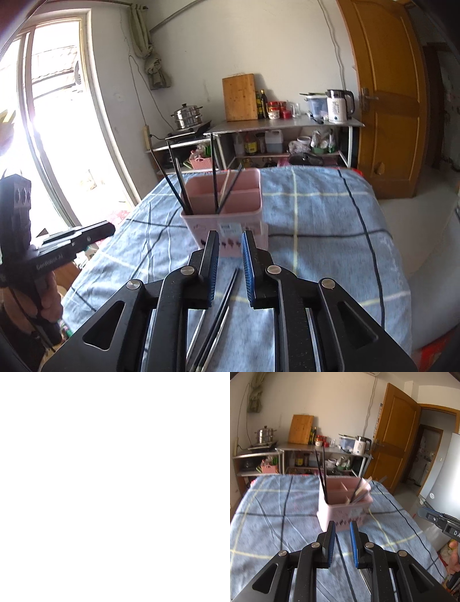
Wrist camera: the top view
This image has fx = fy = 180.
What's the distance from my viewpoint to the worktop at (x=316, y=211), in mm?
385 mm

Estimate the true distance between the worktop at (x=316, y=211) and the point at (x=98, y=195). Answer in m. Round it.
3.76 m

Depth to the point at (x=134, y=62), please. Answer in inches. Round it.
47 in

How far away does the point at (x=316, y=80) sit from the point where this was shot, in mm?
1179 mm

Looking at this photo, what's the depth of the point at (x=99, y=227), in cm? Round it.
16 cm

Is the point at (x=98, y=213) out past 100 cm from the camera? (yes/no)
yes

